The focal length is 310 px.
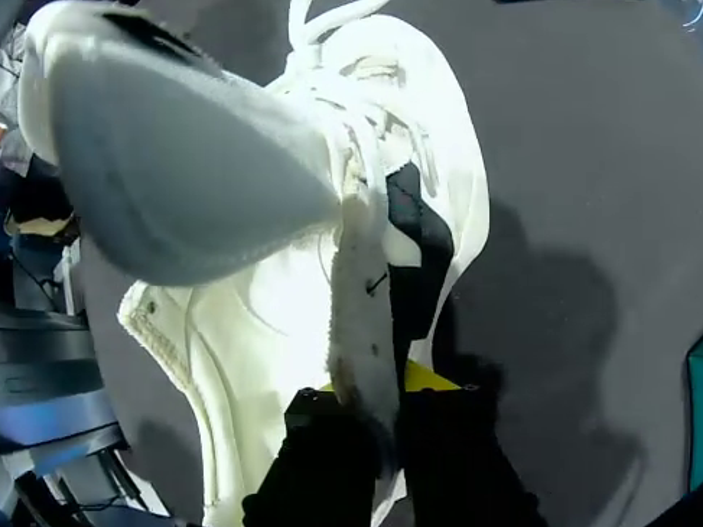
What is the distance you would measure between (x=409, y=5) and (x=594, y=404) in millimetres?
404

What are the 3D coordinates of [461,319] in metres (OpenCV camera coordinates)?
(0.073, 0.039, 0.194)

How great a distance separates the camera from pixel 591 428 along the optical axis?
0.519 ft

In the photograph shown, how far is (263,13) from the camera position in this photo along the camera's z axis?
0.889 ft

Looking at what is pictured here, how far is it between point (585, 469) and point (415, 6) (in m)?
0.46

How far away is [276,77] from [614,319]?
36.0 cm

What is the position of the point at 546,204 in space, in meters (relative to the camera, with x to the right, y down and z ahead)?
(0.139, -0.042, 0.185)

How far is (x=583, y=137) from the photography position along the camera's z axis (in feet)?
0.59

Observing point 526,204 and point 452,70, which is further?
point 452,70

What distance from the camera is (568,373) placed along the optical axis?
0.558 feet

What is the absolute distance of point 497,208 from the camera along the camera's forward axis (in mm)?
194

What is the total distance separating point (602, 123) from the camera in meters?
0.17

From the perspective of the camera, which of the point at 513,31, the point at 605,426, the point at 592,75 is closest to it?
the point at 605,426

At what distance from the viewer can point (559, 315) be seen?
0.18 metres

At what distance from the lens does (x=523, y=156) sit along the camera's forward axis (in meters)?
0.19

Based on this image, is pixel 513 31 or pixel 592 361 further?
pixel 513 31

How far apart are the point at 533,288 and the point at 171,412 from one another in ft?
1.14

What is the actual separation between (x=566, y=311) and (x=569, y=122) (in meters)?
0.15

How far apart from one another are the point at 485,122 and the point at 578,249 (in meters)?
0.12

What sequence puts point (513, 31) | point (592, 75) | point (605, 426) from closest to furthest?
point (605, 426), point (592, 75), point (513, 31)

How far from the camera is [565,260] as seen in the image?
179 mm

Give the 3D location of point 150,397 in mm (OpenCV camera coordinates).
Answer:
(-221, 145, 256)
